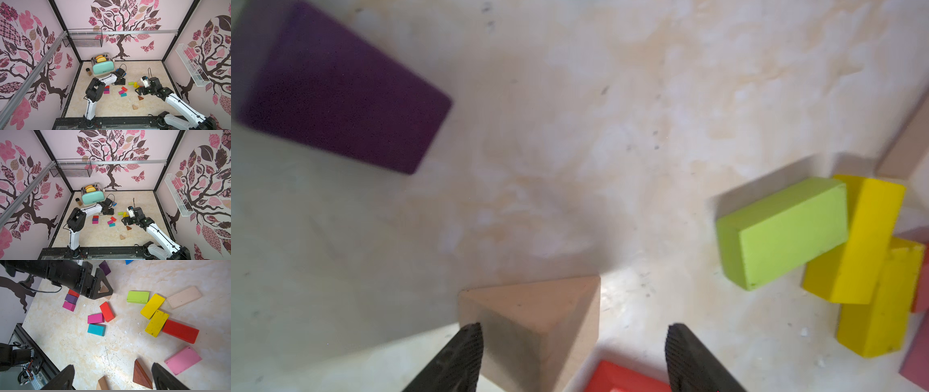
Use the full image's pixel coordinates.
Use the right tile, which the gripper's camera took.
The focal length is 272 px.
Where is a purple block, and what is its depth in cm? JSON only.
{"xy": [335, 95], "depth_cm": 6.7}
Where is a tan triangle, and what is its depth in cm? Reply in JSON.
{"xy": [536, 332], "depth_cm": 8.2}
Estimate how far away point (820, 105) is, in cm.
13.4
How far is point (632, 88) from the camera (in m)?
0.11
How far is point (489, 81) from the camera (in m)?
0.10
